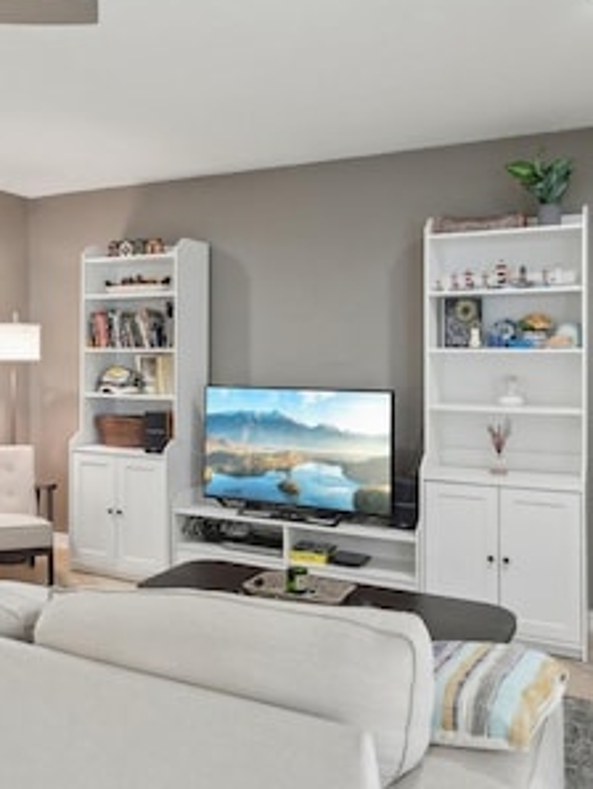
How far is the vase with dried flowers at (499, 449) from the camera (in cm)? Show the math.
Opposite edges: (498, 420), (504, 474)
Physical size ≈ 29.0 cm
Apparent size = √((504 − 498)² + (474 − 420)²) = 54 px
Focal length ≈ 790 px
Depth = focal length × physical size ÷ apparent size = 790 × 29.0 ÷ 54 = 424.3 cm
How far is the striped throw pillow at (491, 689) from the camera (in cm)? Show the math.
Opposite edges: (434, 692), (565, 692)
Physical size ≈ 25.4 cm
Apparent size = 565 − 434 = 131 px
Depth = focal length × physical size ÷ apparent size = 790 × 25.4 ÷ 131 = 153.2 cm
